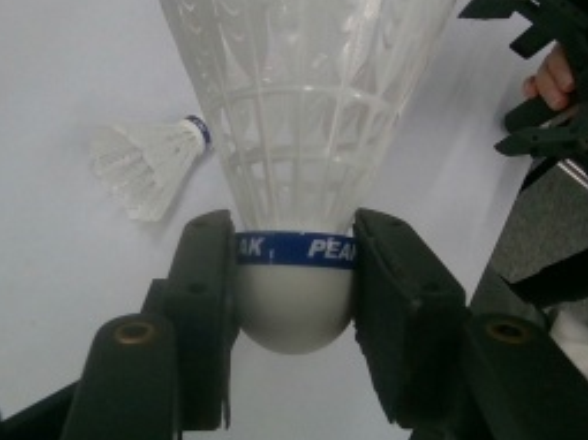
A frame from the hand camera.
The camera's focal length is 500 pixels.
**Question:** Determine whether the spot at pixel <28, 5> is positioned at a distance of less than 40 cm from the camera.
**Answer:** yep

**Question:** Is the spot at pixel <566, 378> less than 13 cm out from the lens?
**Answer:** yep

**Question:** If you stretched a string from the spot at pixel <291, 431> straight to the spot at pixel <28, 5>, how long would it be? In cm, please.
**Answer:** Around 32.3 cm, point to point.

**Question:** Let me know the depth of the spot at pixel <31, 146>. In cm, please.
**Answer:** That's 29.1 cm.

